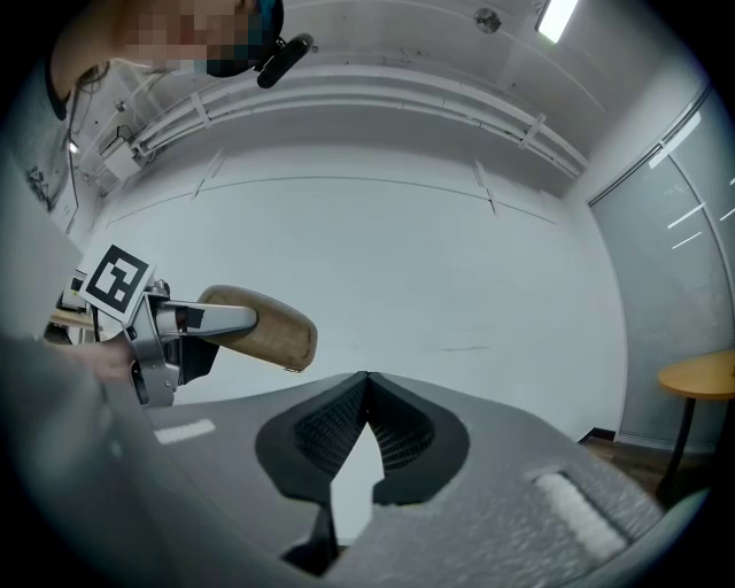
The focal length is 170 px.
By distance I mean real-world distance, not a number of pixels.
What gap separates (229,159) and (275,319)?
1955 mm

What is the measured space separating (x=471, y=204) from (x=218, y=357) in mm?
1808

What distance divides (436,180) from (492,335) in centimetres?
108.0

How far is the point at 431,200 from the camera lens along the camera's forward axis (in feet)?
3.340

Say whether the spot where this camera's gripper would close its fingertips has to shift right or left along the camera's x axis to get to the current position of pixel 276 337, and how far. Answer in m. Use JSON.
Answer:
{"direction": "left", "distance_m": 0.103}

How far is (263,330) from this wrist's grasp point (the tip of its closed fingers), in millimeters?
144

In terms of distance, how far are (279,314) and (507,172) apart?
2116 millimetres

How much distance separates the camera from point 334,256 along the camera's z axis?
34.80 inches

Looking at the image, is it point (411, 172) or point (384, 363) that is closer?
point (384, 363)

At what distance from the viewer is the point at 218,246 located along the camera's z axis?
87.6cm

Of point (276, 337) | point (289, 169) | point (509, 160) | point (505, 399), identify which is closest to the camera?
point (276, 337)

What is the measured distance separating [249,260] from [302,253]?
12.51 inches

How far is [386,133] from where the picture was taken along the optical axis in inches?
48.69

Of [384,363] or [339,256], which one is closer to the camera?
[384,363]

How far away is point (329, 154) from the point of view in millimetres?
1115

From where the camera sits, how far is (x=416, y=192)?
103.0cm

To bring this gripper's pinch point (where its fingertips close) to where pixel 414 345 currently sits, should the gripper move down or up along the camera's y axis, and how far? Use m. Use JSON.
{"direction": "down", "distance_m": 0.198}

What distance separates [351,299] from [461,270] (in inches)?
24.37

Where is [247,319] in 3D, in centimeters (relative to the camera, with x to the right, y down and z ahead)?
(-14.1, 3.3, 18.0)

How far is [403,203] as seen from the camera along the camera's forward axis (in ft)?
3.270

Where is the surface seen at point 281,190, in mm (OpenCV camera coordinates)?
(-572, -681, 997)

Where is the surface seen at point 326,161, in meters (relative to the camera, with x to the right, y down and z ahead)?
(-0.301, -0.964, 1.089)

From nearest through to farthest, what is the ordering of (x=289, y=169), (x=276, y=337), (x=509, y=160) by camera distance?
(x=276, y=337)
(x=289, y=169)
(x=509, y=160)

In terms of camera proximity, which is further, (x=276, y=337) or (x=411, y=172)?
(x=411, y=172)

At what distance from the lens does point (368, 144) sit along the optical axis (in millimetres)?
1172

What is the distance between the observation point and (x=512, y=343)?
0.795m

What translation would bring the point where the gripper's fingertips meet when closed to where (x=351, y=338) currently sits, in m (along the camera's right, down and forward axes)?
(-0.065, 0.161, 0.675)
